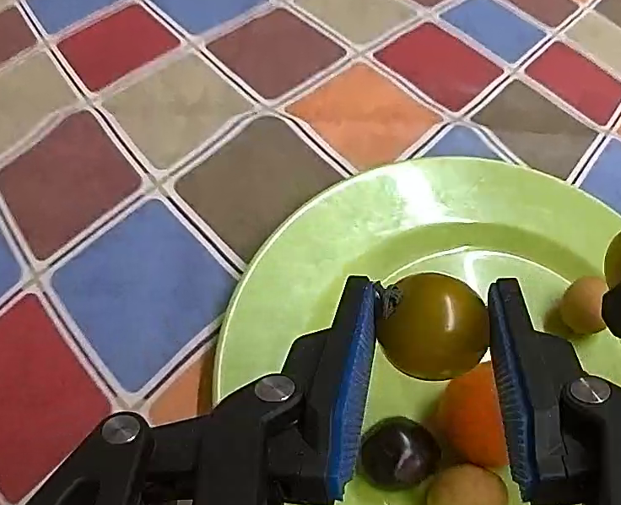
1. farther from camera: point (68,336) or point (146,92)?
point (146,92)
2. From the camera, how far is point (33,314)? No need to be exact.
21cm
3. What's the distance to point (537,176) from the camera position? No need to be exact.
24cm
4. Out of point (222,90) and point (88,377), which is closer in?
point (88,377)
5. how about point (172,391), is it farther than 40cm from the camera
no
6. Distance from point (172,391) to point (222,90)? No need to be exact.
17cm
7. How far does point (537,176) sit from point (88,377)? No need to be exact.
23cm
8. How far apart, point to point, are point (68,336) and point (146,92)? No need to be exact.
14cm
